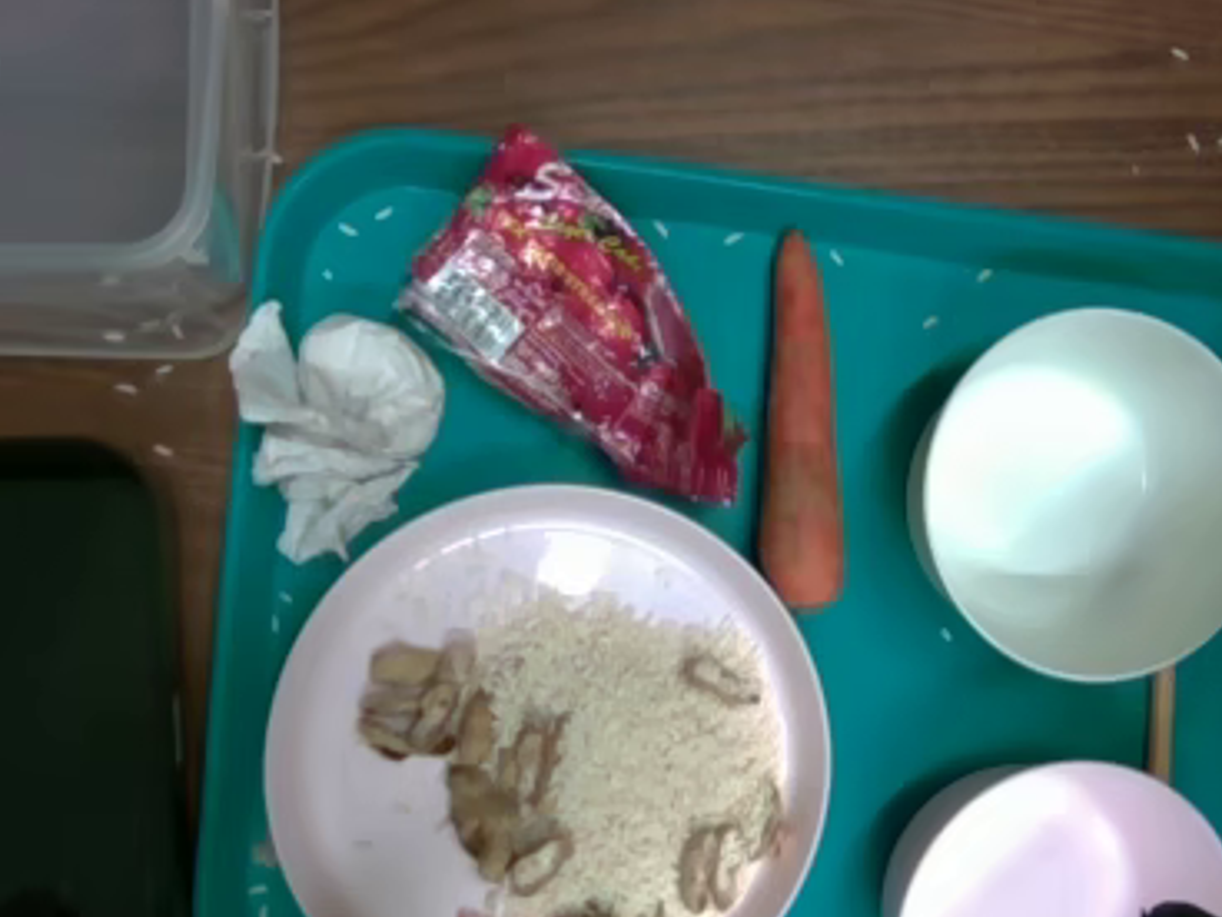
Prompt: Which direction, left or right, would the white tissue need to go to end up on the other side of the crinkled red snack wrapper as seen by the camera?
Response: Right

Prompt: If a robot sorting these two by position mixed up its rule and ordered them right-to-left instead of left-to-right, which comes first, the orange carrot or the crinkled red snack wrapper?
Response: The orange carrot

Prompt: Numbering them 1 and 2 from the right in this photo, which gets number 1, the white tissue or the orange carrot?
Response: The orange carrot

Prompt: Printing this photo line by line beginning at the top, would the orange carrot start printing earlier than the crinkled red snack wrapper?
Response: No

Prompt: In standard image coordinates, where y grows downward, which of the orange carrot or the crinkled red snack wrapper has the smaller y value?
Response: The crinkled red snack wrapper

